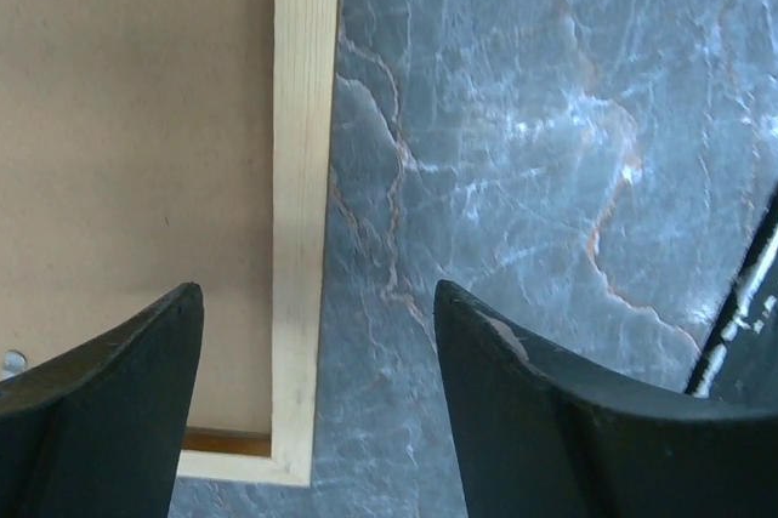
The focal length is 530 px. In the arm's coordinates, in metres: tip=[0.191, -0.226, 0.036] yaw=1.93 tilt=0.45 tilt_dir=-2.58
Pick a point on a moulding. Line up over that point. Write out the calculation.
Moulding: at (305, 178)
Where the gripper would land: (323, 261)
Offset right in the image ≈ -0.004 m
Offset up in the image ≈ 0.028 m
Image right, in the arm's axes = (cos(yaw), sin(yaw)) = (cos(1.93), sin(1.93)) = (-0.352, 0.936)
Image up, in the arm's axes = (-sin(yaw), cos(yaw)) = (-0.936, -0.352)
Move = offset right * image right + offset up * image up = -0.004 * (-0.352, 0.936) + 0.028 * (-0.936, -0.352) = (-0.025, -0.014) m
Target = tip + move = (0.191, -0.226) + (-0.025, -0.014) = (0.166, -0.240) m
Distance to move = sqrt((-0.025)^2 + (-0.014)^2) = 0.029 m
Lined up to begin with (within 0.02 m)? 0.029 >= 0.02, so no
